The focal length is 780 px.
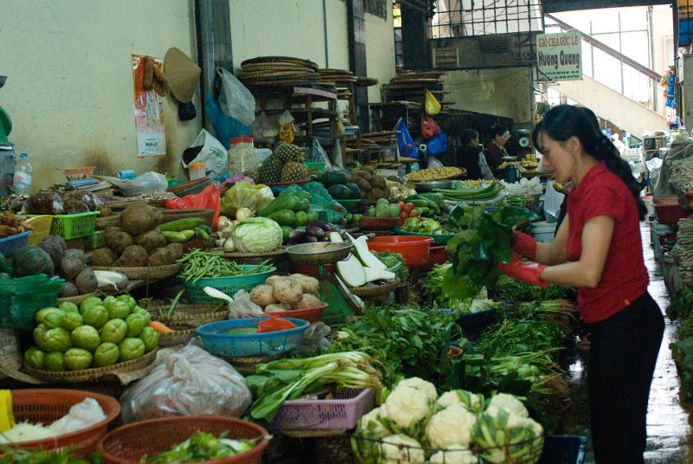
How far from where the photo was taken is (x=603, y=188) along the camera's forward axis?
3.08 metres

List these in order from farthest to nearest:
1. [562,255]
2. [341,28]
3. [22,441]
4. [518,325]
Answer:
[341,28] → [518,325] → [562,255] → [22,441]

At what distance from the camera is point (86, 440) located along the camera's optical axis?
285 cm

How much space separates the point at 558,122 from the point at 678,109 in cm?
1837

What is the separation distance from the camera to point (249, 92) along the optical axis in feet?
29.0

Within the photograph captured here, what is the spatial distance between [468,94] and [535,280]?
14684 millimetres

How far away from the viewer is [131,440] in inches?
117

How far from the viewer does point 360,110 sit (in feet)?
45.1

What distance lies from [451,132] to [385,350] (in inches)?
523

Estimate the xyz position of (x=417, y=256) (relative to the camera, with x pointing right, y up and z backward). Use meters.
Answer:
(0.67, -0.23, -7.27)

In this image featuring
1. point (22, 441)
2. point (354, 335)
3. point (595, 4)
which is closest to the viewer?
point (22, 441)

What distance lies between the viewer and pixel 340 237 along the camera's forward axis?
5941 mm

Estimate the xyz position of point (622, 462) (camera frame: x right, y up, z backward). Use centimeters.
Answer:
(115, -96, -325)

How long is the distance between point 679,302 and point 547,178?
7.73m

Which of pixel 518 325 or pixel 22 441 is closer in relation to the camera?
pixel 22 441

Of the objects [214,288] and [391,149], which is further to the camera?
[391,149]

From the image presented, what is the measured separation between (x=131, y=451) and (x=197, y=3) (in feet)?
21.1

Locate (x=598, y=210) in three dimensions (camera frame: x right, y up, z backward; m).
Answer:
(0.99, 0.08, -3.06)

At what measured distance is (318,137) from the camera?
10.4 meters

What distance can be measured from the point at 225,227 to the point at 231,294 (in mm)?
1139

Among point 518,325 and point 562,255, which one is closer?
point 562,255

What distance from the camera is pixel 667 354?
7008mm

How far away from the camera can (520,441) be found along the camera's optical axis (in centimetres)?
283
